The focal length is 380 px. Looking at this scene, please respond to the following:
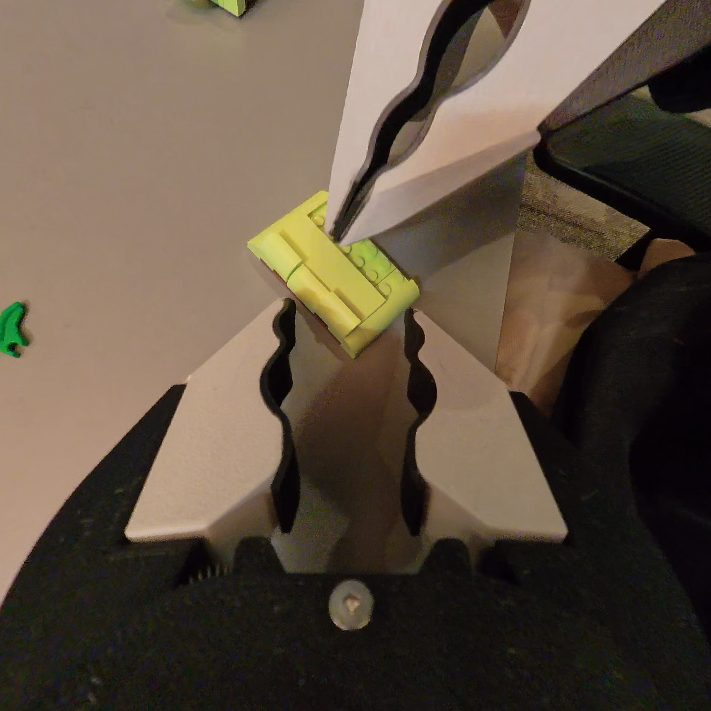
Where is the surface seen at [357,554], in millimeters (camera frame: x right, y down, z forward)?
(1, 71, 138)

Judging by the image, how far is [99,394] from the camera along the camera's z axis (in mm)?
133

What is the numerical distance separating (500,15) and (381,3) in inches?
2.75

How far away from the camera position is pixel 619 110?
24.8 centimetres

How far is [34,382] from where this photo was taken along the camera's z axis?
130 millimetres

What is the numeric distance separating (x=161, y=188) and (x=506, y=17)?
0.145 meters

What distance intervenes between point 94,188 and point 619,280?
0.878 ft

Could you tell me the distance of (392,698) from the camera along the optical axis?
43 millimetres

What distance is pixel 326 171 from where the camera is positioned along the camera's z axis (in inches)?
6.74

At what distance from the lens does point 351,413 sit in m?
0.149

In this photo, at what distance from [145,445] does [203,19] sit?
20.6 cm

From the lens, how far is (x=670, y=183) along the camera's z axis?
0.240 meters

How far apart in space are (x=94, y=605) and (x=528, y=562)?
0.211 ft

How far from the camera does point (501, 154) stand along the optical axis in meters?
0.098

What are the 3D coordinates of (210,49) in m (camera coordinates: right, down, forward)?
(-0.068, -0.143, 0.174)

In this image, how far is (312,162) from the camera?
0.561ft

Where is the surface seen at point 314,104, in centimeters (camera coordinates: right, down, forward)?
(-2.0, -12.1, 17.8)
